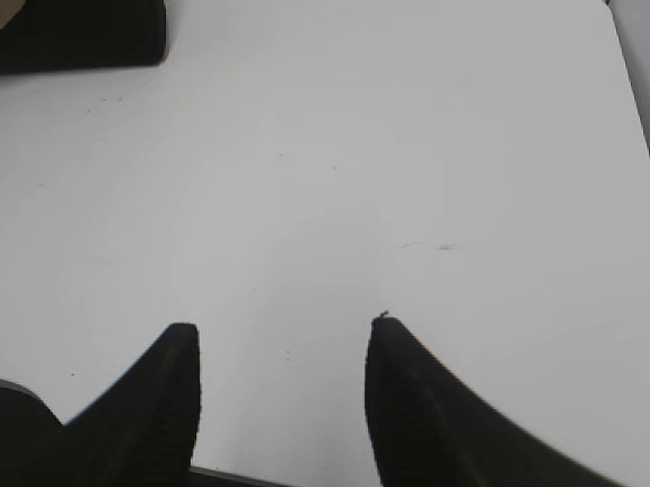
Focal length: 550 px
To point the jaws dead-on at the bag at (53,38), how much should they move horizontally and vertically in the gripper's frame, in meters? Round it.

0.17 m left / 0.04 m up

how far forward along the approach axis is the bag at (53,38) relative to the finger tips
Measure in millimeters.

About 366 mm

